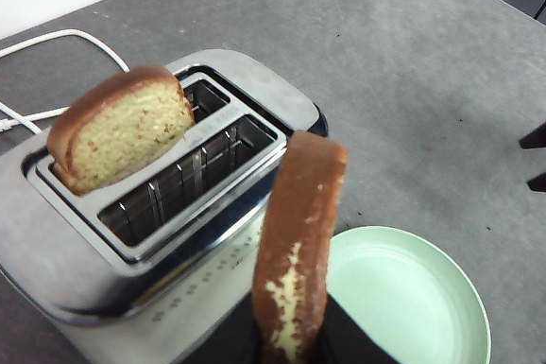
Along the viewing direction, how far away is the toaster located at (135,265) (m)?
~0.262 metres

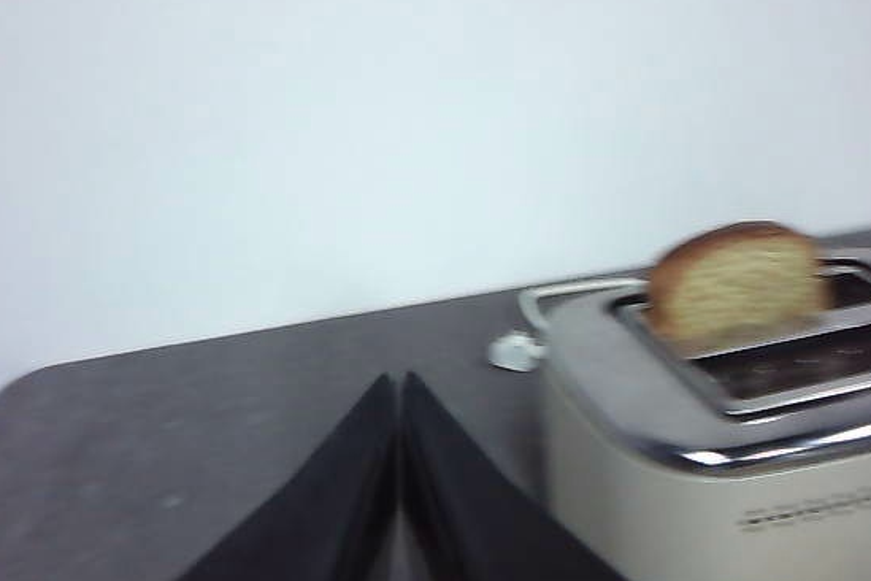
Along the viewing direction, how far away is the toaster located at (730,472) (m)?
~0.298 metres

